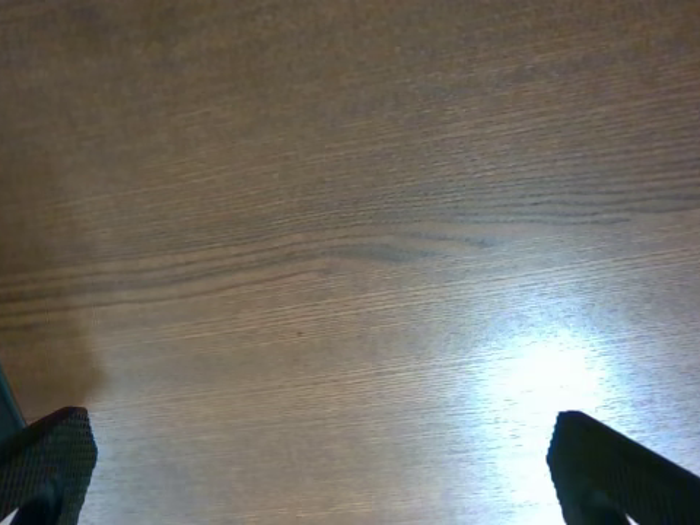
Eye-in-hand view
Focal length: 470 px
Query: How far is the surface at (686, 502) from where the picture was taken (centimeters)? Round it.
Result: 6 cm
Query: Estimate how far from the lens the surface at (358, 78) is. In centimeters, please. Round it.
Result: 25 cm
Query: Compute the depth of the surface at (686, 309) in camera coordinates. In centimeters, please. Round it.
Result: 30 cm
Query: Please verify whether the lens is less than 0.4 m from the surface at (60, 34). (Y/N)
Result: Y
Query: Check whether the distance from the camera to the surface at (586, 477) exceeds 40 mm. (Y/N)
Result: Y
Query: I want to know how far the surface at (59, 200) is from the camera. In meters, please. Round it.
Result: 0.27 m
